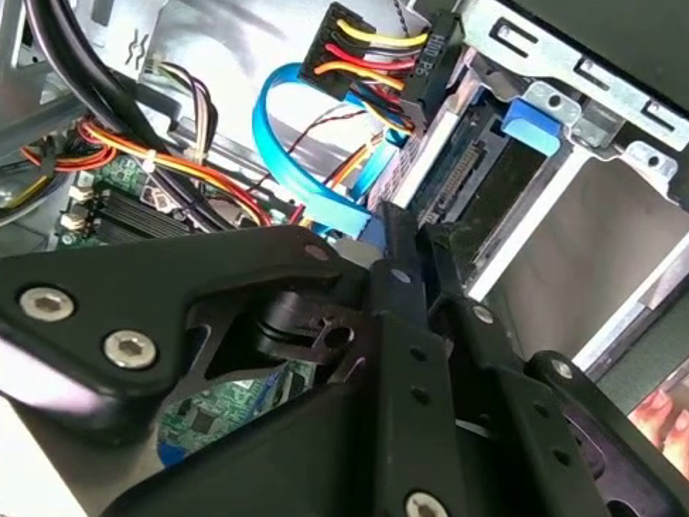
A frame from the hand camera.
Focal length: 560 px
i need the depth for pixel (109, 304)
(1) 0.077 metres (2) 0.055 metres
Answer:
(1) 0.077 metres
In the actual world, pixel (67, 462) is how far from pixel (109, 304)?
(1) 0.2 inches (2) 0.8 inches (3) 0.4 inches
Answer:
(2) 0.8 inches
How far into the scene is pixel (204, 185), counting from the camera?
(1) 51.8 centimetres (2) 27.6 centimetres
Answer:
(2) 27.6 centimetres
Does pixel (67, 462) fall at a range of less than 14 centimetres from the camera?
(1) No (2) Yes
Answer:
(2) Yes
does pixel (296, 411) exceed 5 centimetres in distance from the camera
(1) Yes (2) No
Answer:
(1) Yes
